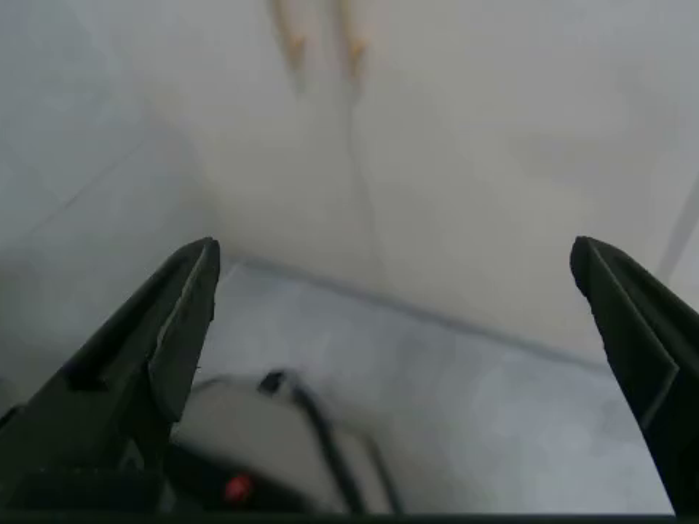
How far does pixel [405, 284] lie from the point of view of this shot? Looking through the camera, pixel [405, 284] is about 0.933 meters away.
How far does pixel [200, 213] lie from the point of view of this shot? Looking through the camera, pixel [200, 213] is about 1.057 meters away.
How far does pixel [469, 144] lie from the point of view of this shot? Looking through the camera, pixel [469, 144] is about 0.604 meters away.
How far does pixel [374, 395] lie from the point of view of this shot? Looking through the camera, pixel [374, 395] is about 0.852 meters away.
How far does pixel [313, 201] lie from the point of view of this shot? Looking through the camera, pixel [313, 201] is about 0.854 meters away.
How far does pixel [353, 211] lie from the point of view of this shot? Looking through the camera, pixel [353, 211] is about 0.824 meters away.
